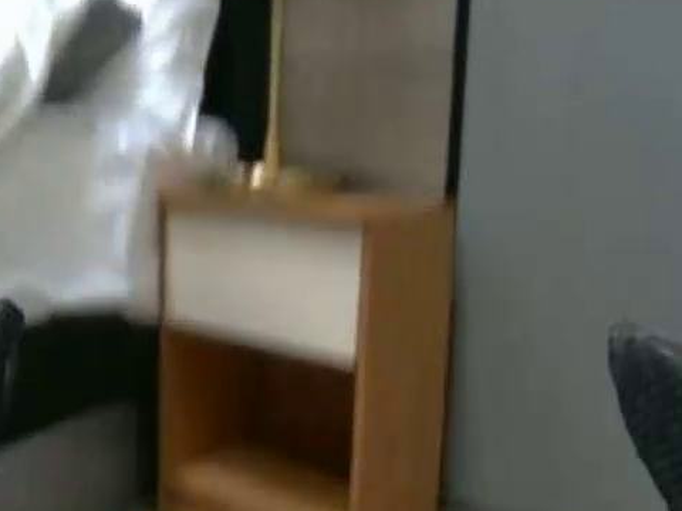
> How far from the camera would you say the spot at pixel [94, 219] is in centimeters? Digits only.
95.2
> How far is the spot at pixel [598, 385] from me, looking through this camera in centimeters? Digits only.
114.6
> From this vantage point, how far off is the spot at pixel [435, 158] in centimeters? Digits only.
122.1
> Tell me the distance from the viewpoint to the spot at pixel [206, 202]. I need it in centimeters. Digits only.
103.1
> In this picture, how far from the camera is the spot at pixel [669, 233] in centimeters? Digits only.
109.7
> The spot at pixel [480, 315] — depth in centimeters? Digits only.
121.4
